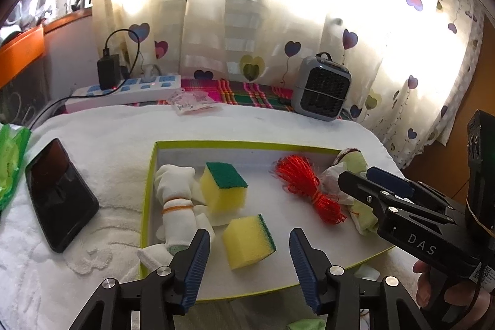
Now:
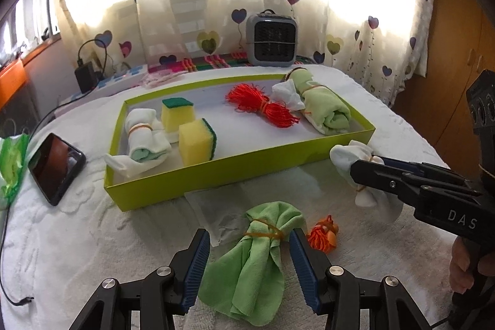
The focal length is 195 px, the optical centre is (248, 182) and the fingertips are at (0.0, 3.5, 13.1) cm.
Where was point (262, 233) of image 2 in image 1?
out of view
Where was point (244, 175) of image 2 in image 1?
[290, 283]
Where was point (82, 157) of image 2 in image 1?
[95, 202]
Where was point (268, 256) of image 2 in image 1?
out of view
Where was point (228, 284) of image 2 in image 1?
out of view
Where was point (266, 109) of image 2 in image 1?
[319, 202]
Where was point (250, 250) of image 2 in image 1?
out of view
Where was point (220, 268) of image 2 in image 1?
out of view
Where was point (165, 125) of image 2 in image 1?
[208, 201]
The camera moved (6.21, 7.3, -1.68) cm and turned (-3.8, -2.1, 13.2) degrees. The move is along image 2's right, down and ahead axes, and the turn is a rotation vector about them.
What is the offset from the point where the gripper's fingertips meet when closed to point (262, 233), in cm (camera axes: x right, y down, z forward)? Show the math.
Same point in image 1: out of view, so can't triangulate
Estimated depth ≈ 12.2 cm
Right of the camera = (x − centre x) × depth ÷ focal length = (262 − 248) × 12.2 ÷ 195 = 0.9 cm
Down from the camera = (y − centre y) × depth ÷ focal length = (233 − 182) × 12.2 ÷ 195 = 3.2 cm
From the fingertips = (right, down, depth) − fingertips = (0.9, 3.2, 12.2) − (0.0, 3.5, 13.1) = (0.9, -0.3, -0.9) cm
Would closing now pinch that exact spot? yes
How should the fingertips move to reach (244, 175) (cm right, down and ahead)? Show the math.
Same point in image 1: (290, 283)
Lens distortion: too large to triangulate
Estimated depth ≈ 16.4 cm
Right of the camera = (x − centre x) × depth ÷ focal length = (244 − 248) × 16.4 ÷ 195 = -0.3 cm
Down from the camera = (y − centre y) × depth ÷ focal length = (175 − 182) × 16.4 ÷ 195 = -0.6 cm
From the fingertips = (right, down, depth) − fingertips = (-0.3, -0.6, 16.4) − (0.0, 3.5, 13.1) = (-0.3, -4.1, 3.3) cm
Would closing now pinch that exact spot? no
